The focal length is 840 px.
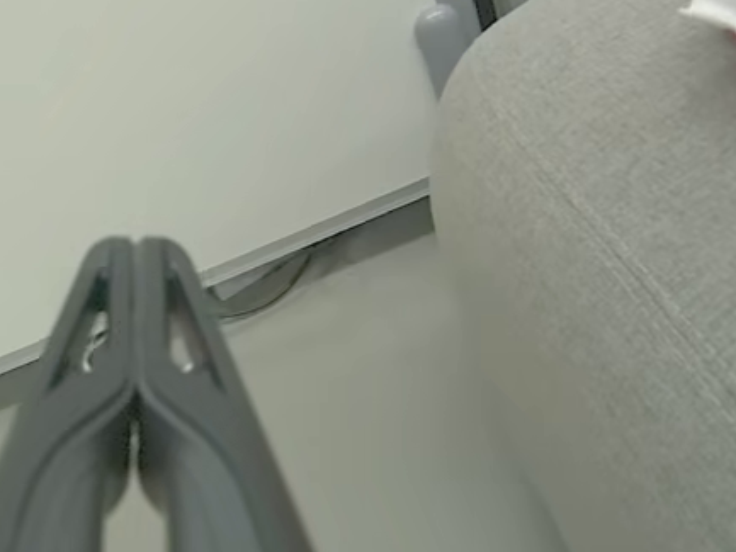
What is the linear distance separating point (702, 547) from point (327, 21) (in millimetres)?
555

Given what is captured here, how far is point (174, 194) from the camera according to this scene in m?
0.780

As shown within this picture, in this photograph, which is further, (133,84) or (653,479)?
(133,84)

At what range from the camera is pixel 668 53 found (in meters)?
0.378

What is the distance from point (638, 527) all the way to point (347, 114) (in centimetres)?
53.7

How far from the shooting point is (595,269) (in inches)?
13.15

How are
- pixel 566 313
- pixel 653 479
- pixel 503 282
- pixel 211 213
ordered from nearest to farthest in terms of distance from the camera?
pixel 653 479, pixel 566 313, pixel 503 282, pixel 211 213

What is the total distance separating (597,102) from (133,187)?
1.618 ft

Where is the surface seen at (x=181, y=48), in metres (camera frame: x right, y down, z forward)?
(-0.159, -0.197, 0.700)

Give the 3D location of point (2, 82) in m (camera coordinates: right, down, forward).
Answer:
(-0.312, -0.168, 0.666)

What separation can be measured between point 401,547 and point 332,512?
64mm

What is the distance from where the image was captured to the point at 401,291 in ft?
2.833

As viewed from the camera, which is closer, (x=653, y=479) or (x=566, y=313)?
(x=653, y=479)

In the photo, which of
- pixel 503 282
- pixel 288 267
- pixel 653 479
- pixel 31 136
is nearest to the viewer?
pixel 653 479

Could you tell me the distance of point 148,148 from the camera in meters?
0.744

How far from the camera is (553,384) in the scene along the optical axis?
36.9cm

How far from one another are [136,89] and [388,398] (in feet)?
1.152

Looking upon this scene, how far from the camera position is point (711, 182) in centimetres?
31.8

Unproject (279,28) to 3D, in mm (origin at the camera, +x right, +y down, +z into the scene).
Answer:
(-75, -214, 717)

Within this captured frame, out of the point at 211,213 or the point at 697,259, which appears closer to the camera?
the point at 697,259

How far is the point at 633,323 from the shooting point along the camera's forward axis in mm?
312

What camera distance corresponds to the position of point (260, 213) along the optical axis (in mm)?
819

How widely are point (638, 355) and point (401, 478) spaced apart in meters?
0.421
